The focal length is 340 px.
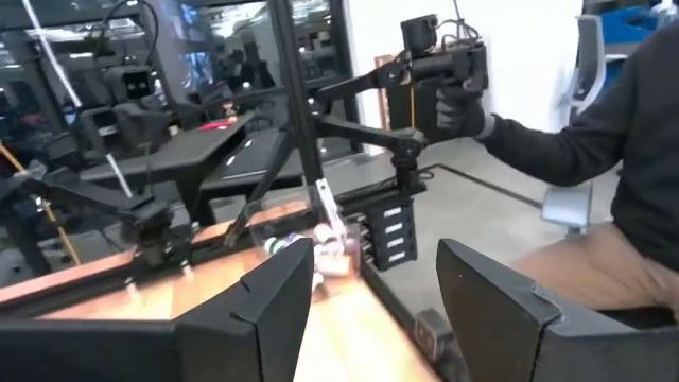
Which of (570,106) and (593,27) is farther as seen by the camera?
(570,106)

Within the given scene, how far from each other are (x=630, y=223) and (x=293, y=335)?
0.893 m

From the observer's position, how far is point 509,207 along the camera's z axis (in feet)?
7.647

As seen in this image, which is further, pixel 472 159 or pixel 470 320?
pixel 472 159

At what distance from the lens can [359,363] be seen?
0.453 m

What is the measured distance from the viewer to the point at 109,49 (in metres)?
0.997

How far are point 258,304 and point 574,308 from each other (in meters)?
0.059

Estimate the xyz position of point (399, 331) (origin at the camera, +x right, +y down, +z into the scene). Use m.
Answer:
(0.082, 0.196, 0.492)

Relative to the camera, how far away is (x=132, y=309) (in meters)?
0.624

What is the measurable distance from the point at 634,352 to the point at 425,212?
8.101 ft

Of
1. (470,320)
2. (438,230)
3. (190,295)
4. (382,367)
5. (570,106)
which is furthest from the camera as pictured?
(570,106)

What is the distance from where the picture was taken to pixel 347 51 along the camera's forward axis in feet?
10.978

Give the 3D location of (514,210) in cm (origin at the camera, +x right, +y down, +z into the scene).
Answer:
(114.9, 10.6, 229.2)

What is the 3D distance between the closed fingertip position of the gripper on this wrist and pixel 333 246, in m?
0.545

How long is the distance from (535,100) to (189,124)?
10.449 feet

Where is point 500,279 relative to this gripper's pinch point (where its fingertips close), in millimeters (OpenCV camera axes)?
(25, 0, -34)

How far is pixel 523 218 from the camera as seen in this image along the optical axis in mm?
2186

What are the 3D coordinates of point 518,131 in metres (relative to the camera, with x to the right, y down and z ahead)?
(0.360, -0.131, 0.699)

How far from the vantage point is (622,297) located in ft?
2.329

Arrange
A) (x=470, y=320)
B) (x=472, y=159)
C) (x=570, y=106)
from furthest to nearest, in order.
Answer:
1. (x=472, y=159)
2. (x=570, y=106)
3. (x=470, y=320)

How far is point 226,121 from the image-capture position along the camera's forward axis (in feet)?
4.469

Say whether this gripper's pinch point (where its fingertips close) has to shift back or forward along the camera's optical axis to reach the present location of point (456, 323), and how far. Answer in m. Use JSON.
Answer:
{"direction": "back", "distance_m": 0.019}

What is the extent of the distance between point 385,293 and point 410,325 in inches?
3.17

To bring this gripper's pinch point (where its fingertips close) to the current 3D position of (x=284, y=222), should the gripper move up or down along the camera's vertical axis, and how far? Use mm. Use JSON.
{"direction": "down", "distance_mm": 43}

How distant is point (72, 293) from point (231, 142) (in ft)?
2.221

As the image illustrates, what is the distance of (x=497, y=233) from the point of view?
81.53 inches

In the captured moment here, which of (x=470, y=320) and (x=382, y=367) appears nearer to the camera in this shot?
(x=470, y=320)
